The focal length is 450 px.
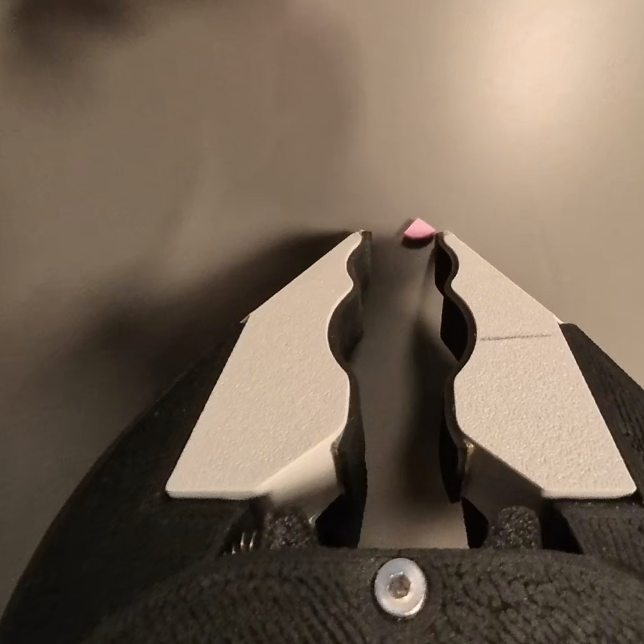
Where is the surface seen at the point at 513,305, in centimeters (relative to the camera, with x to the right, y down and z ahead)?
(4.4, -0.4, 9.4)

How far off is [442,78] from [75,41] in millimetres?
158

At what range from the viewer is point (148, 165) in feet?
0.596

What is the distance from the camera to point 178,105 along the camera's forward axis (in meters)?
0.185

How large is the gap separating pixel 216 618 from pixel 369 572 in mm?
17

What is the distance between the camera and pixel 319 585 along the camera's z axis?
0.179ft

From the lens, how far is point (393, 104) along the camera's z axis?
16.3 cm

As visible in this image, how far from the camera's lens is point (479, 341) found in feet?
0.285

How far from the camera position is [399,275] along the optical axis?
5.90 inches

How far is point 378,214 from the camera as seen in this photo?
15.6 centimetres

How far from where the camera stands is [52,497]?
0.162 meters

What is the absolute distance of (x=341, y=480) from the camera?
0.078 m

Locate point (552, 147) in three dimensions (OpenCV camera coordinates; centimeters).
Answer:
(8.5, -6.5, 14.5)

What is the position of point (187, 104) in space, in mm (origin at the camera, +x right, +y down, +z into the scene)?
(-51, -89, 184)
